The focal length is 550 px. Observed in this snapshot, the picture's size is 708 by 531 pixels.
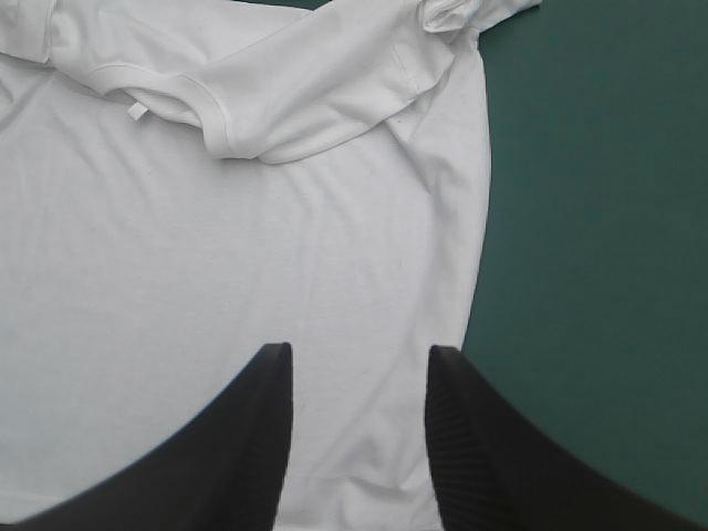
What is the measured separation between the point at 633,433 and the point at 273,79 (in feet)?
1.206

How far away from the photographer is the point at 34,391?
425 mm

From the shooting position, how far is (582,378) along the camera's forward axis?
377 mm

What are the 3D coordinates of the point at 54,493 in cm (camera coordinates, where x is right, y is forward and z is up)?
(-21.5, 39.7, -18.3)

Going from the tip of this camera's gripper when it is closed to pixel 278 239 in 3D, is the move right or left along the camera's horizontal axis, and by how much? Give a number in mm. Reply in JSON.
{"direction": "left", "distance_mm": 61}

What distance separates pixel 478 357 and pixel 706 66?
0.946 feet

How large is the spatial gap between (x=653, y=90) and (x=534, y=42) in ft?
0.325

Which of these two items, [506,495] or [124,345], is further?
[124,345]

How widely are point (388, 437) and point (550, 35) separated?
0.344 m

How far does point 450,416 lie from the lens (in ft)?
0.318

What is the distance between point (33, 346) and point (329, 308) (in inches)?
9.35

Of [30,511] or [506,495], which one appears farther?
[30,511]

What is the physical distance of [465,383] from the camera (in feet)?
0.324

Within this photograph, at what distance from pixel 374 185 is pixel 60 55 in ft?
0.973

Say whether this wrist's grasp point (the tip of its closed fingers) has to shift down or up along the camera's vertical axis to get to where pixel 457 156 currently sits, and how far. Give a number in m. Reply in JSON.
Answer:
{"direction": "up", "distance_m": 0.098}

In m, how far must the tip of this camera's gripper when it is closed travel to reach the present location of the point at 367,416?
0.279

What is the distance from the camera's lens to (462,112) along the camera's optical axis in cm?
44.4

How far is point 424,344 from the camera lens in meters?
0.395

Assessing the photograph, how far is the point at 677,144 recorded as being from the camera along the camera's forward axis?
0.414 meters

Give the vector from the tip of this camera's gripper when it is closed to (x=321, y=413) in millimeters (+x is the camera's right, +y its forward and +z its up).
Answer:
(-24, 267, -91)

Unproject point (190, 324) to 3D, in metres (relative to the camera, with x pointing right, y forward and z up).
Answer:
(-0.125, 0.425, -0.066)

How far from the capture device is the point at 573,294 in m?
0.394

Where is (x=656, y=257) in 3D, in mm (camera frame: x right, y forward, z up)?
(216, 393, -12)

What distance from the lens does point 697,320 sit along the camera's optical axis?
37.7cm
